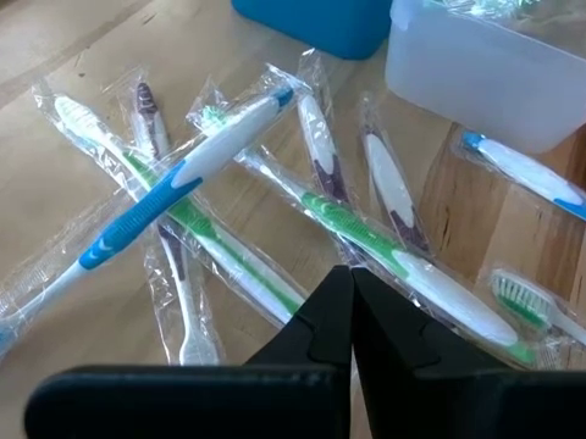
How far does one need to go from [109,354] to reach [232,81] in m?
0.17

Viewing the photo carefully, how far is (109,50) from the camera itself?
0.25m

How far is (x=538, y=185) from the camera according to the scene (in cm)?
20.7

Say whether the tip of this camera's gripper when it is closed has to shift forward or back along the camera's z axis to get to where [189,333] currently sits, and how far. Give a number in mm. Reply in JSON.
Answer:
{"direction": "forward", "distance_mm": 42}

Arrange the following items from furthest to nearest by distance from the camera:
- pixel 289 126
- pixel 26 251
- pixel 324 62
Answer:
pixel 324 62, pixel 289 126, pixel 26 251

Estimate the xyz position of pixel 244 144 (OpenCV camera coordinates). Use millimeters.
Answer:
(-21, -34, 178)

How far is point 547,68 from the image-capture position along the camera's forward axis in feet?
0.59

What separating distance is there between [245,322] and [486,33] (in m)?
0.17

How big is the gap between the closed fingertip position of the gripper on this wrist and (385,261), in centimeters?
6.6

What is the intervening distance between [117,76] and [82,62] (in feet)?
0.08

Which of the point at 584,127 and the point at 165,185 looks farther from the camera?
the point at 584,127

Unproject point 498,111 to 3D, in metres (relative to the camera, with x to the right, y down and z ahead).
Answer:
(0.114, -0.060, 0.212)

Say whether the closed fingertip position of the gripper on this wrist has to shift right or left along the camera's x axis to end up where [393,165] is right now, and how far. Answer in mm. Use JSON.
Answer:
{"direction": "right", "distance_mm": 37}

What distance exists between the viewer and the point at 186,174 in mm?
169

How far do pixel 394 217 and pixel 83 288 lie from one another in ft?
0.47

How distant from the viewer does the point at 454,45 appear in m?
0.20

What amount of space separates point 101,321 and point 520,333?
0.18m

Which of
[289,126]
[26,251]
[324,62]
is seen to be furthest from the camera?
[324,62]

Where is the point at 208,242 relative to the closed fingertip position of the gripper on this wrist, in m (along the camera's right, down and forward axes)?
(-0.051, -0.010, 0.060)

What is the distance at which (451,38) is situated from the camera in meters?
0.19

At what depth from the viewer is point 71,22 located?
26.4 centimetres

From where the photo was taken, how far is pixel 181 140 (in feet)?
0.71

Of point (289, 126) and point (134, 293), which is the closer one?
point (134, 293)

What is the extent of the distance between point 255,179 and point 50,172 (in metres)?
0.10

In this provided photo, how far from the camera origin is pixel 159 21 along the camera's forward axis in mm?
269

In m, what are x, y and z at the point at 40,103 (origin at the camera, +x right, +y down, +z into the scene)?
(-0.141, -0.065, 0.227)

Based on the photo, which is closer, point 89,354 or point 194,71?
point 89,354
